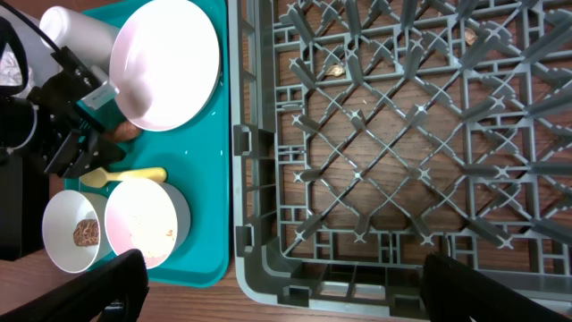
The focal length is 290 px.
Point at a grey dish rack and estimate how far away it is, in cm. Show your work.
Pixel: (320, 281)
Edges: (232, 159), (559, 159)
Size in the image = 559 - 232 = 327 px
Actual size ≈ 30.5 cm
Distance from the camera = focal length · actual size / size in the image = 290 · 30.5 / 327 = 27.0 cm
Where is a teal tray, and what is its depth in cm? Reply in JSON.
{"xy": [188, 150], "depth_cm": 40.6}
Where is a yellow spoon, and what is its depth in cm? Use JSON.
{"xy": [94, 179], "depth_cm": 44.3}
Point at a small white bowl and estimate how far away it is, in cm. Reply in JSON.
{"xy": [146, 201], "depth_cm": 40.3}
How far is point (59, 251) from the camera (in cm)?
43.5
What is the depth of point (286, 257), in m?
0.348
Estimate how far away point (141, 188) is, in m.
0.390
